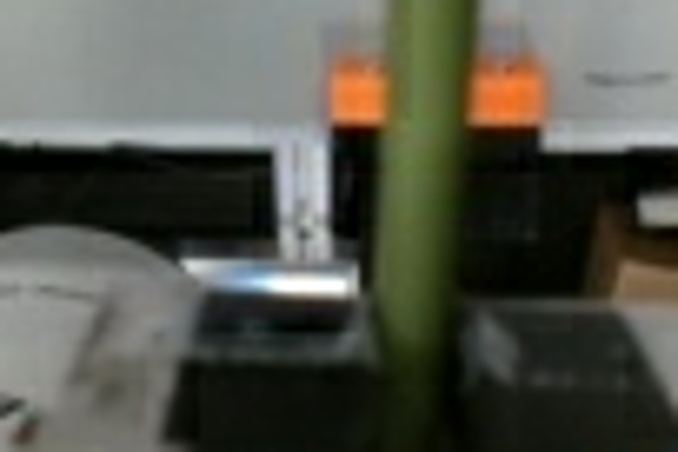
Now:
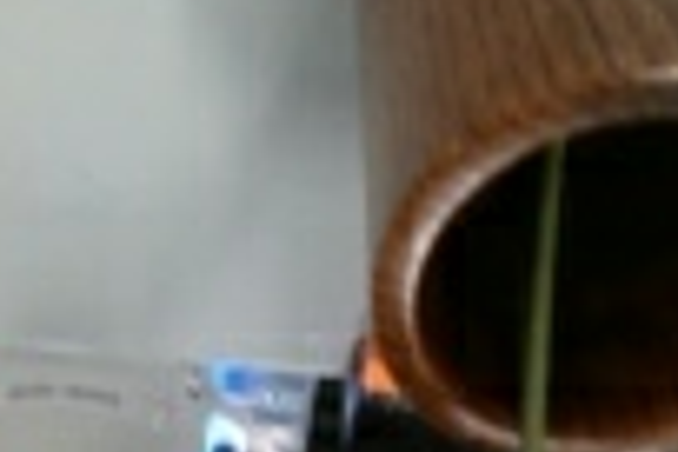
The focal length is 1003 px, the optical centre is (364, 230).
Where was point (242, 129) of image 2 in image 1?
out of view
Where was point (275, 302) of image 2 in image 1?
[206, 20]
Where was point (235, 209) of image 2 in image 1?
out of view
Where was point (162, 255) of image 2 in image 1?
out of view
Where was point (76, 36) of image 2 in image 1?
out of view
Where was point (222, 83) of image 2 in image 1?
out of view
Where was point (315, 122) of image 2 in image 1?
out of view
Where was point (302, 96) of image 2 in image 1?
out of view
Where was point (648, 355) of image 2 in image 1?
out of view
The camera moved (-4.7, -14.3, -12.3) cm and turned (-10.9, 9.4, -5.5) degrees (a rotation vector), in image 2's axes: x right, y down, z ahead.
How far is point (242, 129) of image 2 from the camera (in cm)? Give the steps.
Match in image 1: out of view, so can't triangulate
Estimated depth: about 33.1 cm
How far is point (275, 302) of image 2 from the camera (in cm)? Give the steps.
Match in image 1: (206, 20)
Lens distortion: small
Corrected for the turn = (206, 20) rotated by (10.9, -9.4, 5.5) degrees = (48, -228)
Disparity in y = -228 - 302 = -530 px
Pixels from centre = -228 - 230 = -458 px
Depth = (focal length * move down - pixels from centre * move ahead) / disparity = (1003 * (-14.3) - (-458) * (-12.3)) / (-530) = (-14342.9 - 5633.4) / (-530) = -19976.3 / (-530) = 37.7 cm
